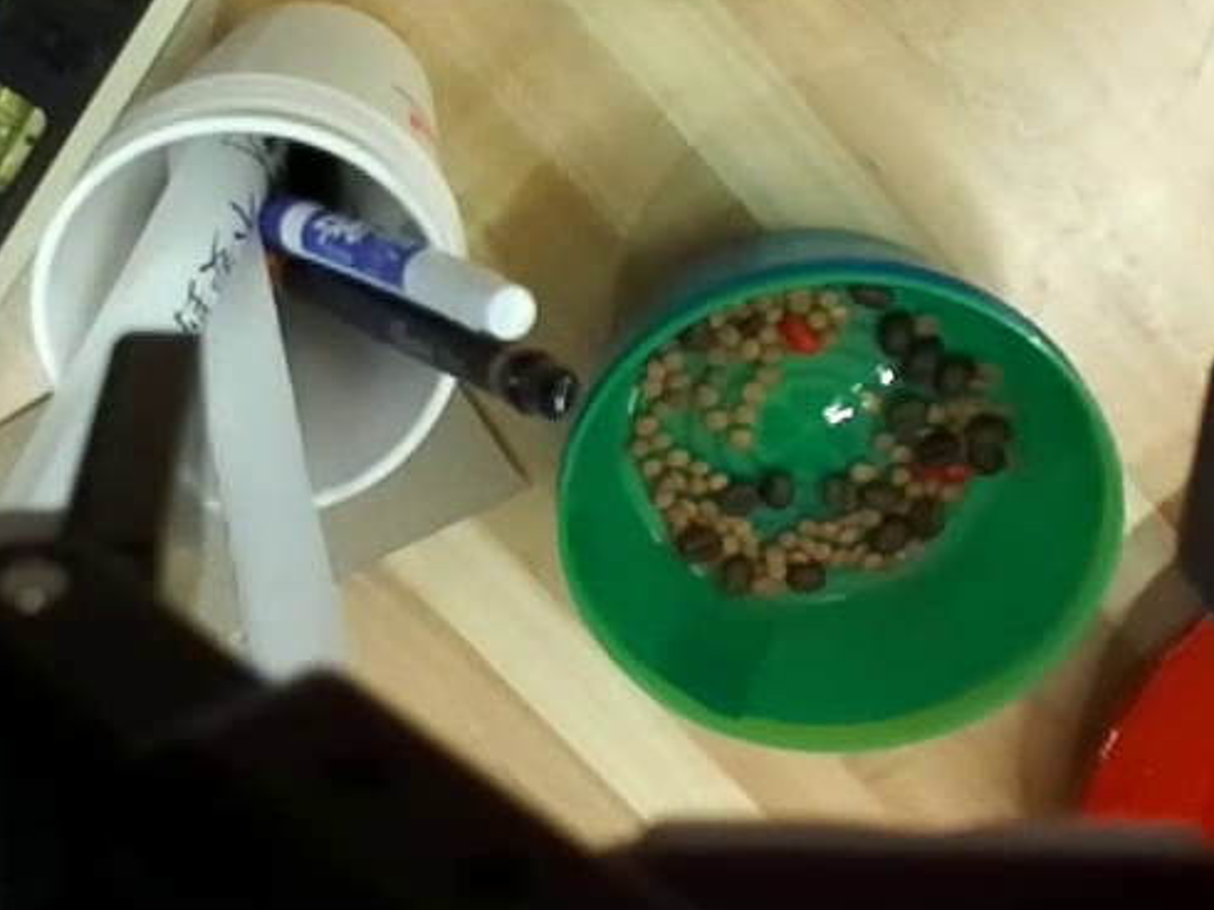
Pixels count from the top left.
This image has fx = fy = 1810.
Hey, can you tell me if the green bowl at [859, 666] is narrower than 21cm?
Yes.
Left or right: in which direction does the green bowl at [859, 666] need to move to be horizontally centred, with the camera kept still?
Left.
